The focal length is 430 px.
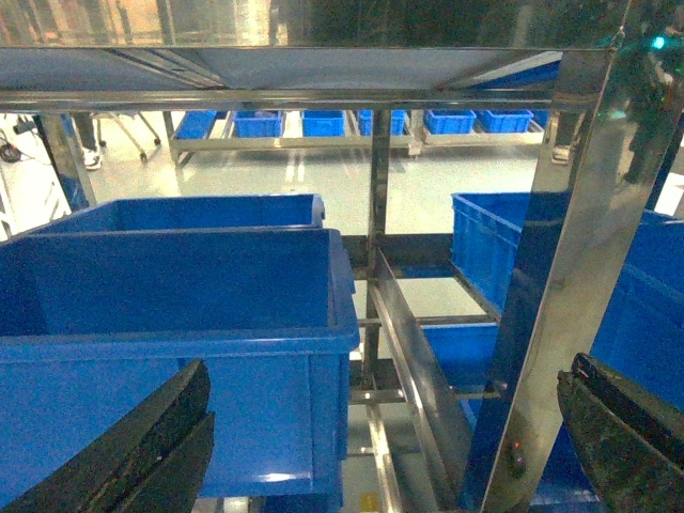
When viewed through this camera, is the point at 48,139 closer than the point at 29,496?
No

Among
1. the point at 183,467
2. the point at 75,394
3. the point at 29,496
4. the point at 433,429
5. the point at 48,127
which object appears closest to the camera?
the point at 29,496

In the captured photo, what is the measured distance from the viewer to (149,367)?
32.8 centimetres

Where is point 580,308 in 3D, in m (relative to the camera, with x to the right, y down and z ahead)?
(0.111, 0.020, 0.208)

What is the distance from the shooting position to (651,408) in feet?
0.252

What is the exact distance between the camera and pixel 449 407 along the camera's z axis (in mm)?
490

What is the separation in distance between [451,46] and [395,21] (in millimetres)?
21

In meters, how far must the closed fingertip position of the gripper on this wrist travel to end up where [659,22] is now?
0.150

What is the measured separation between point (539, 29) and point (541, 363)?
15.8cm

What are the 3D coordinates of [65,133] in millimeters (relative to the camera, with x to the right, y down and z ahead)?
(-593, -280, 889)

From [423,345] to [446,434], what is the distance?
6.49 inches

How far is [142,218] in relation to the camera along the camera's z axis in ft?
3.123

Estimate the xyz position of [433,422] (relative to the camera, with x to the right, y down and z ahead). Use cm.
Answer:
(9.4, 18.1, 50.2)

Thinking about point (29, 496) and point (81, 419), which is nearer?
point (29, 496)

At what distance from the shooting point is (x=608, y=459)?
8.6 centimetres

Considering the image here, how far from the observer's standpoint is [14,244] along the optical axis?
1.973ft

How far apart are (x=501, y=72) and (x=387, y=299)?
586 mm

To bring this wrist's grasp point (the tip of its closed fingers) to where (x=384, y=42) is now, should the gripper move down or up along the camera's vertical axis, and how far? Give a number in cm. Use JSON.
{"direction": "up", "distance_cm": 9.7}

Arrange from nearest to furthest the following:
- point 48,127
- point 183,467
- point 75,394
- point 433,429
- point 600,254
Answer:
point 183,467 → point 600,254 → point 75,394 → point 433,429 → point 48,127

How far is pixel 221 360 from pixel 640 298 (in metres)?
0.401

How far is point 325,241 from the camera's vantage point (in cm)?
61.6

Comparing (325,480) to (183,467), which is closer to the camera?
(183,467)

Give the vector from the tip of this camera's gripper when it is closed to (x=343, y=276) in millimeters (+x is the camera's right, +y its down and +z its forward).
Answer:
(-17, -14, 344)

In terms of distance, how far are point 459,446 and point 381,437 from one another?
2.239 feet

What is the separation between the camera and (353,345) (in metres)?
0.321

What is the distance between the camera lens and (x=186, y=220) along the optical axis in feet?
3.095

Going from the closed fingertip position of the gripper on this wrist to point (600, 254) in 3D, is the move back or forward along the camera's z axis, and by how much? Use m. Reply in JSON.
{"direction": "forward", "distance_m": 0.093}
